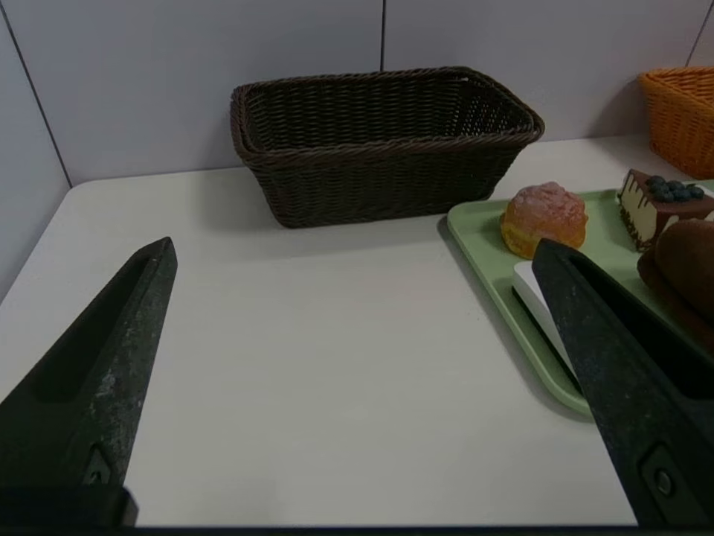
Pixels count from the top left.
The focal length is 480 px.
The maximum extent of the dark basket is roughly 27.6 cm.
